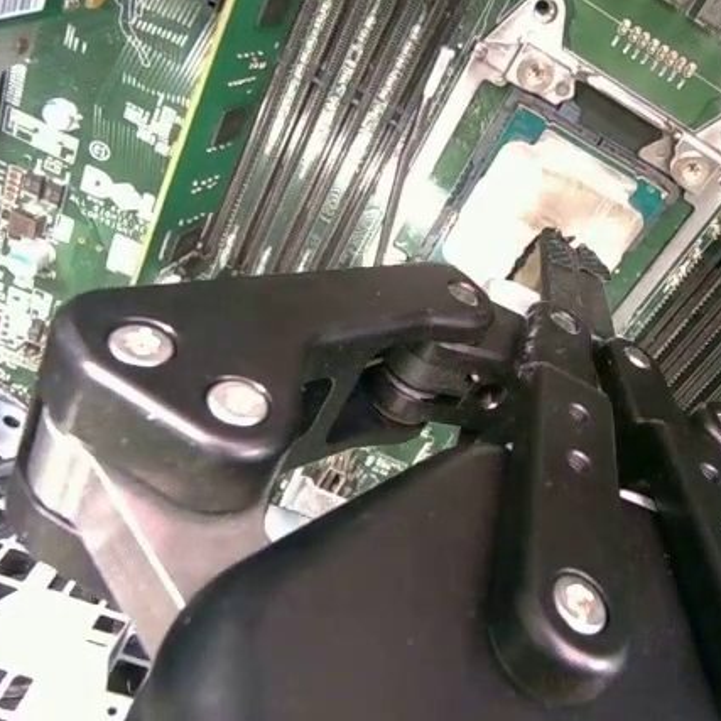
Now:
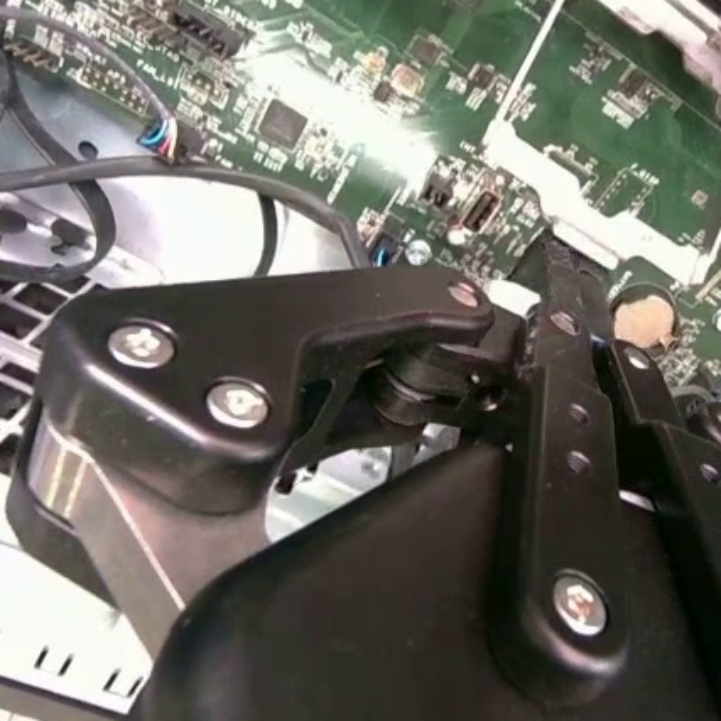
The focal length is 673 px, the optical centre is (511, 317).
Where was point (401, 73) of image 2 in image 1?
hidden
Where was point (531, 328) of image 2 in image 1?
on the gripper
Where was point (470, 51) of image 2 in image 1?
hidden
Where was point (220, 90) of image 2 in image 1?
hidden
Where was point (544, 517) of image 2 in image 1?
on the gripper
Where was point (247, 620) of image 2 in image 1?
on the gripper
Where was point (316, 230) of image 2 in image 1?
hidden
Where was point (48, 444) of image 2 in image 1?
on the gripper
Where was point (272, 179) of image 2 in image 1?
hidden
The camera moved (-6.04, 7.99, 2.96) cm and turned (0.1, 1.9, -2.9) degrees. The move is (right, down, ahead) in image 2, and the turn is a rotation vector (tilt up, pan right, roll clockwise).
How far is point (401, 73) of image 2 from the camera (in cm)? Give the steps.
Same point in image 1: hidden, so can't triangulate
Depth ≈ 17.7 cm
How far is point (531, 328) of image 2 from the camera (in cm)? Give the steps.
Same point in image 1: it moves with the camera, so can't triangulate
Depth ≈ 11.9 cm
